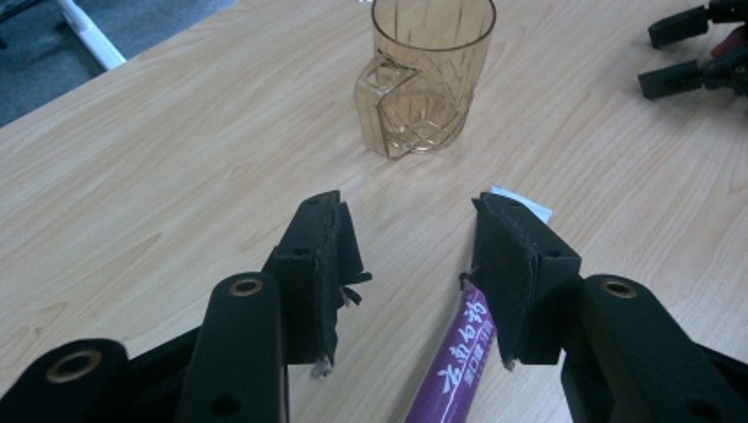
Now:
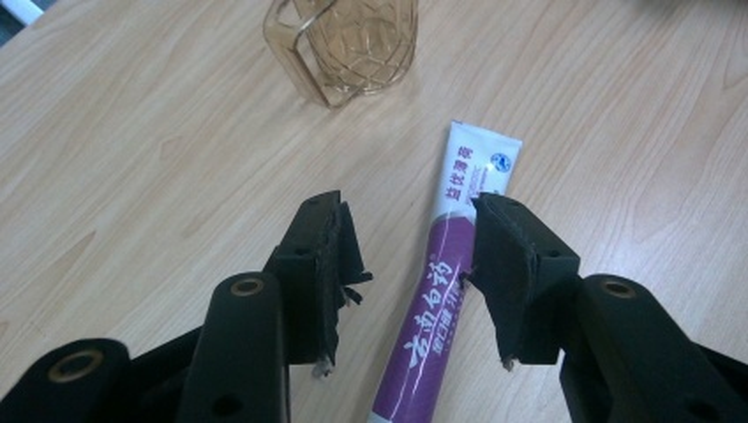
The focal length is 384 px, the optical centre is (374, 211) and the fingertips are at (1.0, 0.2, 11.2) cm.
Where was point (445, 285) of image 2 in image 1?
[480, 323]
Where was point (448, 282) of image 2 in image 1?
[482, 321]
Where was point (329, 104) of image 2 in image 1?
[388, 155]
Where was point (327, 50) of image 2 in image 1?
[395, 110]
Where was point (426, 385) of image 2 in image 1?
[456, 411]
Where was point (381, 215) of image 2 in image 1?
[422, 257]
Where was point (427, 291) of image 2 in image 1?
[463, 326]
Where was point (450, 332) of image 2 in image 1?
[481, 367]
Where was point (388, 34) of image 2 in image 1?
[447, 106]
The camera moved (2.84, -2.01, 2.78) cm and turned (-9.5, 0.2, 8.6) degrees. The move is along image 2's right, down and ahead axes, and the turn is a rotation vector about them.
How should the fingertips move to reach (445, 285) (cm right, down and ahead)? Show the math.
In image 1: (480, 323)
Lens distortion: small
Without the rotation = (480, 323) rotated by (9.5, -0.2, -8.6) degrees = (486, 240)
Disparity in y = 240 − 285 = -45 px
Pixels from centre = 240 − 211 = 29 px
Depth = (focal length × move down − pixels from centre × move ahead) / disparity = (384 × (-2.01) − 29 × 2.78) / (-45) = (-771.84 − 80.62) / (-45) = -852.46 / (-45) = 18.9 cm
Right of the camera = (x − centre x) × depth / focal length = (445 − 374) × 18.9 / 384 = 3.5 cm
Down from the camera = (y − centre y) × depth / focal length = (285 − 211) × 18.9 / 384 = 3.6 cm
Offset = (right, down, depth) − fingertips = (3.5, 3.6, 18.9) − (1.0, 0.2, 11.2) = (2.5, 3.4, 7.7) cm
Between the fingers? no
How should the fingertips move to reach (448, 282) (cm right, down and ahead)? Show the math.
In image 1: (482, 321)
Lens distortion: small
Without the rotation = (482, 321) rotated by (9.5, -0.2, -8.6) degrees = (488, 238)
Disparity in y = 238 − 282 = -44 px
Pixels from centre = 238 − 211 = 27 px
Depth = (focal length × move down − pixels from centre × move ahead) / disparity = (384 × (-2.01) − 27 × 2.78) / (-44) = (-771.84 − 75.06) / (-44) = -846.9 / (-44) = 19.2 cm
Right of the camera = (x − centre x) × depth / focal length = (448 − 374) × 19.2 / 384 = 3.7 cm
Down from the camera = (y − centre y) × depth / focal length = (282 − 211) × 19.2 / 384 = 3.6 cm
Offset = (right, down, depth) − fingertips = (3.7, 3.6, 19.2) − (1.0, 0.2, 11.2) = (2.7, 3.4, 8.0) cm
Between the fingers? no
